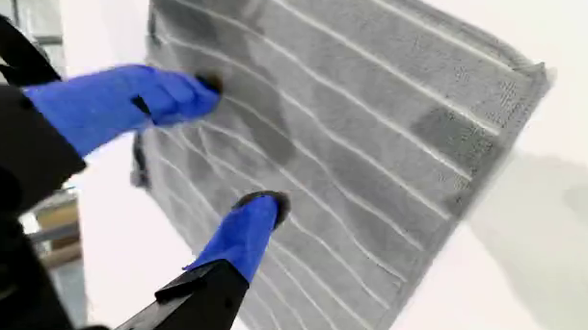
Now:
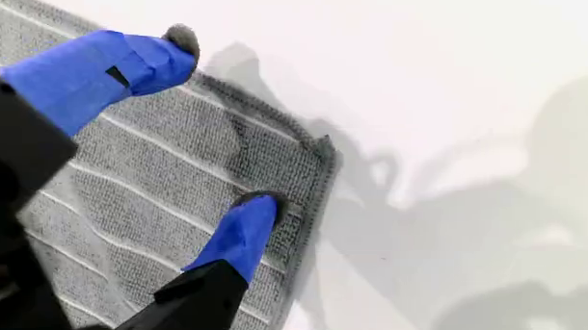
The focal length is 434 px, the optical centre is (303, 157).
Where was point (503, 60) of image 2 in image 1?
out of view
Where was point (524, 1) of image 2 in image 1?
out of view
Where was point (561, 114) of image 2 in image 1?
out of view
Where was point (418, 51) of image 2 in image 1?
out of view
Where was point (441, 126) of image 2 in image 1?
out of view
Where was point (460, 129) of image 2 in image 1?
out of view
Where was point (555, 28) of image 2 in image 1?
out of view
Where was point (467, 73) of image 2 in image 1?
out of view
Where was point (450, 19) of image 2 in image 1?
out of view
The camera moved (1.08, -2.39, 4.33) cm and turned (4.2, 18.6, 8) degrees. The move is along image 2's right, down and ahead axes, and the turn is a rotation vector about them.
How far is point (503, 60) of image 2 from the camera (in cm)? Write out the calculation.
Same point in image 1: out of view, so can't triangulate
Estimated depth: about 12.3 cm
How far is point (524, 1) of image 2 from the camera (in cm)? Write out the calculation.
Same point in image 1: out of view, so can't triangulate
Estimated depth: about 11.8 cm
